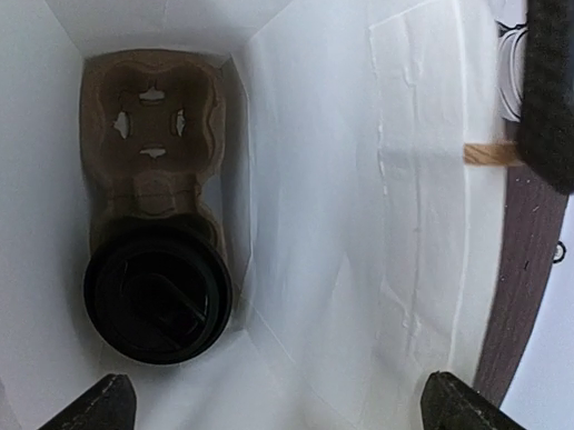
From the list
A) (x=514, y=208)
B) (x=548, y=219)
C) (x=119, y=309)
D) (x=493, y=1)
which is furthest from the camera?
(x=548, y=219)

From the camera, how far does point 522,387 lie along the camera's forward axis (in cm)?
55.7

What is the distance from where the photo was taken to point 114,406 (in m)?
0.084

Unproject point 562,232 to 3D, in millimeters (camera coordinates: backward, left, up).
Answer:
(-541, -483, -36)

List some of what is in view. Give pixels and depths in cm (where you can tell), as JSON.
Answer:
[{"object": "takeout coffee", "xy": [158, 297], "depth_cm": 20.0}, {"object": "brown cardboard carrier", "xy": [150, 126]}]

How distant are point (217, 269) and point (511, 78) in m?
0.272

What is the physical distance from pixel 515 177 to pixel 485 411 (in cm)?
47.3

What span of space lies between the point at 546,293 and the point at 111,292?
67.2cm

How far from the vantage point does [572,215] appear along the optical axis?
1.726 ft

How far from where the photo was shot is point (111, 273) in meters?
0.190

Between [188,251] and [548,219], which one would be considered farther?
[548,219]

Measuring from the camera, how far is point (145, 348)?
7.82 inches

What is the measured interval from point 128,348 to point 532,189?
533 millimetres

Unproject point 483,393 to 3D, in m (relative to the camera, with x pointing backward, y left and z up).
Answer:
(-0.526, -0.329, -0.300)

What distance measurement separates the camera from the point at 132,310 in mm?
196

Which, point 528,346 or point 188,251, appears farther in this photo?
point 528,346

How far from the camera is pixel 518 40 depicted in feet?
0.822

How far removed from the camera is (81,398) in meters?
0.075
